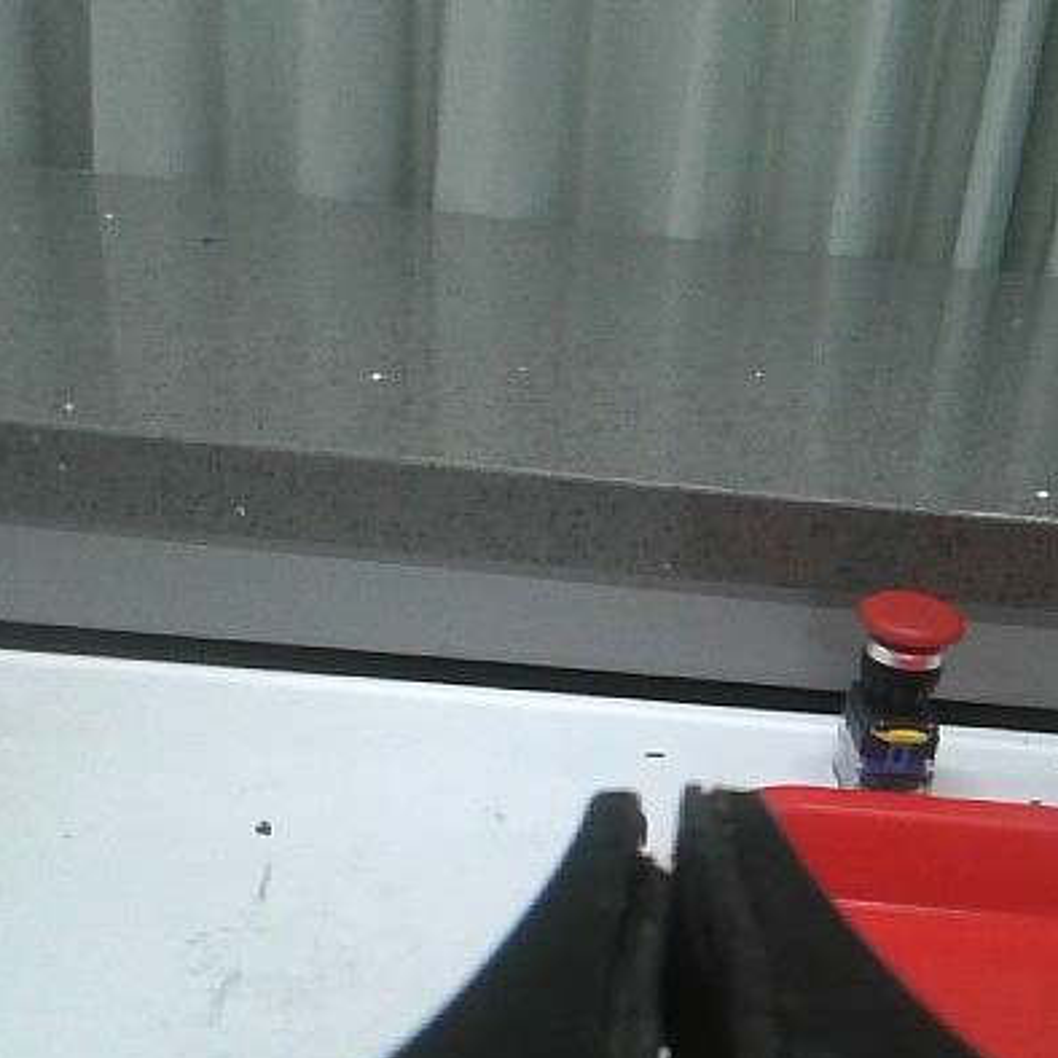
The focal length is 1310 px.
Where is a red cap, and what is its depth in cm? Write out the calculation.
Pixel: (903, 618)
Edges: (863, 621), (965, 621)
Apparent size = 965 − 863 = 102 px
True size ≈ 3.8 cm
Depth = focal length × true size ÷ apparent size = 1310 × 3.8 ÷ 102 = 48.8 cm
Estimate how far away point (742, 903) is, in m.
0.096
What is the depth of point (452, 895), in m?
0.420
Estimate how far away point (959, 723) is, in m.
0.567
